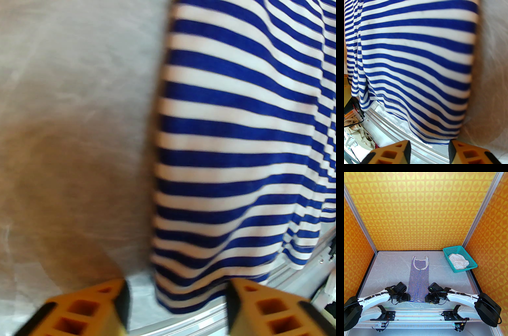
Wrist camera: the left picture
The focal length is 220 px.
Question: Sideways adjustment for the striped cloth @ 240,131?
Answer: Right 3 centimetres.

